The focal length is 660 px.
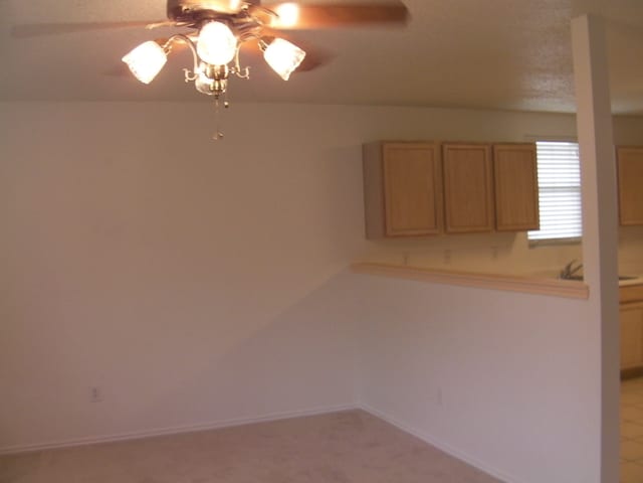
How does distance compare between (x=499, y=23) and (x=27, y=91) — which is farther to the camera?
(x=27, y=91)

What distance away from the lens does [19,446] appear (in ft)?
15.1

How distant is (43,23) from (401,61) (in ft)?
6.66

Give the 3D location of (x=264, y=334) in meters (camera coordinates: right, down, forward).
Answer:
(-0.45, 0.73, 5.23)

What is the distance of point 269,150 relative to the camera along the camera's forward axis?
17.2 ft

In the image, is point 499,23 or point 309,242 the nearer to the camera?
point 499,23

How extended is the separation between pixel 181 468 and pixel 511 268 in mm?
3554

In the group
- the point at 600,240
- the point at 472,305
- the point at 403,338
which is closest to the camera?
the point at 600,240

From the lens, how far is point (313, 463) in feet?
13.8

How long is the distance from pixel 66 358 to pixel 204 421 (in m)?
1.12

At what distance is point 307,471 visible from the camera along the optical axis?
406 cm

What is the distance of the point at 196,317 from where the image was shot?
504 cm

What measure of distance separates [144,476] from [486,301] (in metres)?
2.35

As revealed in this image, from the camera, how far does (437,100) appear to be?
5.45 meters

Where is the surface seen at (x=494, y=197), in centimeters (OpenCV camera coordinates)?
(151, -38, 578)

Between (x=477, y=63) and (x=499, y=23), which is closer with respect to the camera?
(x=499, y=23)

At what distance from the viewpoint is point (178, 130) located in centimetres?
498

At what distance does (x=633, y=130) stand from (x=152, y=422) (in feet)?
18.6

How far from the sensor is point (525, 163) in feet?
19.4

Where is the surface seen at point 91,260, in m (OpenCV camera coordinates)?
(-1.67, 0.13, 4.80)

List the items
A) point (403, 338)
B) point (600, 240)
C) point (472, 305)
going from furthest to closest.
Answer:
1. point (403, 338)
2. point (472, 305)
3. point (600, 240)

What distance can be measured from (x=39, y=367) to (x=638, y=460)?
157 inches

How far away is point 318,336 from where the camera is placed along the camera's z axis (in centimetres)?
539
